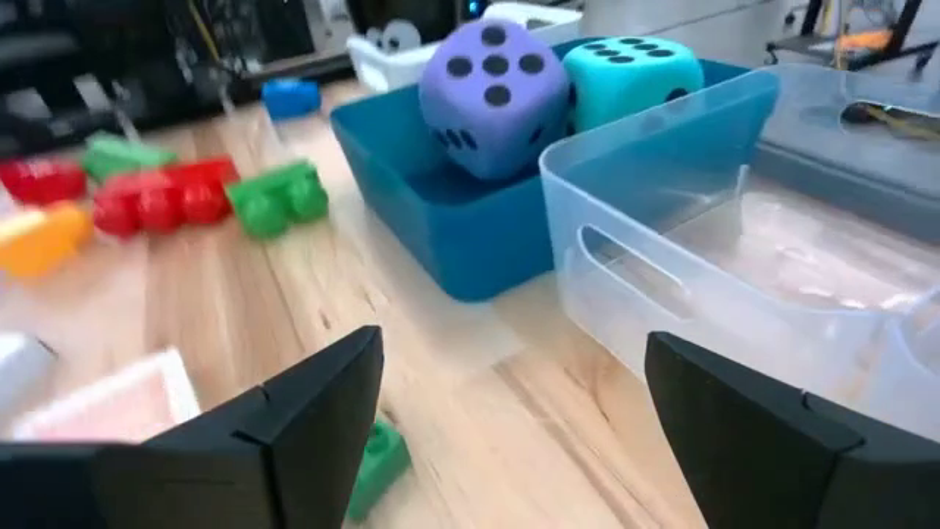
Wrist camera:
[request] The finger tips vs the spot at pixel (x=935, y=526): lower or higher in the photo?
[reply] higher
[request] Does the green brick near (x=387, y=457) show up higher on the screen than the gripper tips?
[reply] no
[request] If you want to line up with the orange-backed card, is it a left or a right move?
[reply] left
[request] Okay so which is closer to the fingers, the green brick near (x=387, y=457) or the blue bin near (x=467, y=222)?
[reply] the green brick
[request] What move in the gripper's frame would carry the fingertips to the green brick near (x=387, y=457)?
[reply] left: 4.3 cm, down: 7.4 cm and forward: 4.7 cm
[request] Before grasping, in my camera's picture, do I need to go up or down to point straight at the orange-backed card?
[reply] down
